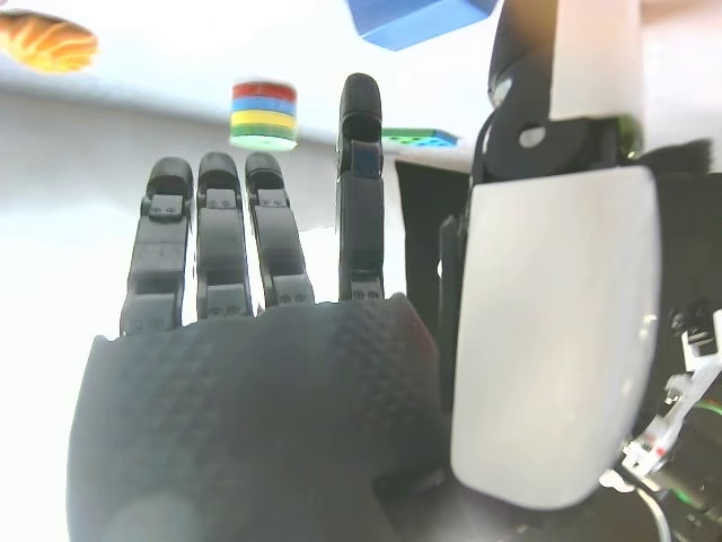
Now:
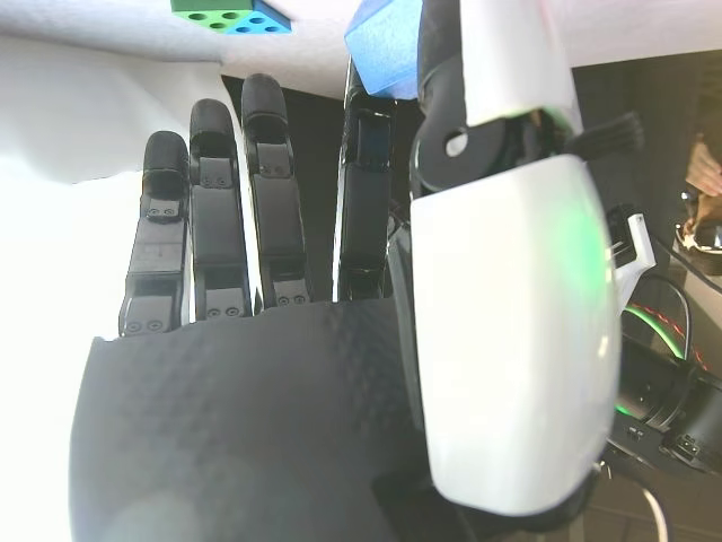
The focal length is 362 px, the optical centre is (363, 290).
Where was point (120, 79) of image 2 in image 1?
[319, 173]
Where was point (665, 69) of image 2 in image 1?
out of view
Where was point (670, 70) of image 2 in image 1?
out of view
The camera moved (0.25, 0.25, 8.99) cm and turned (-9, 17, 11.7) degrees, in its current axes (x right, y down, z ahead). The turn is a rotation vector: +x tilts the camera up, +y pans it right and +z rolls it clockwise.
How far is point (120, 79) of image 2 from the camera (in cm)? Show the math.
In image 1: (319, 173)
Lens distortion: too large to triangulate
Estimated depth ≈ 35.0 cm
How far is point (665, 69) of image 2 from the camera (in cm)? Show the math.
In image 1: out of view, so can't triangulate
Estimated depth ≈ 63.5 cm
